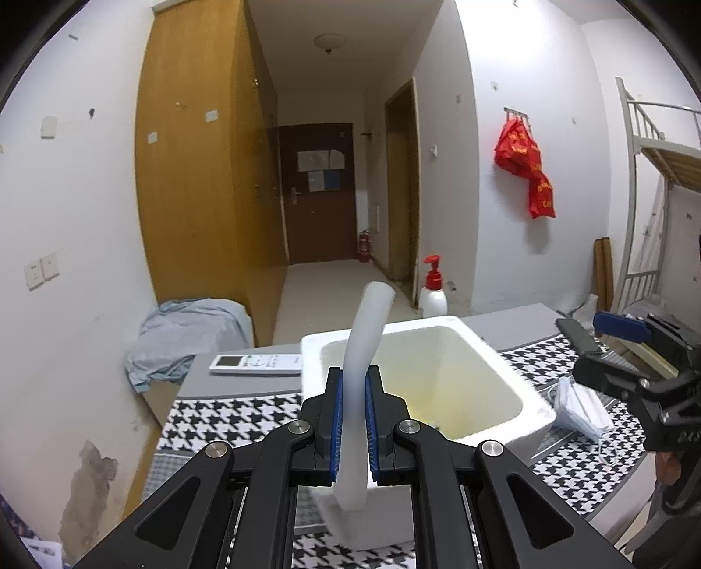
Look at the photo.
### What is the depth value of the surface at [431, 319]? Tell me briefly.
Maybe 0.293 m.

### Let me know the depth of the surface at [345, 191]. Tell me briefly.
The camera is 3.613 m from the surface at [345, 191].

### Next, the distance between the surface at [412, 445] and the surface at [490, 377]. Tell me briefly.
Approximately 0.171 m.

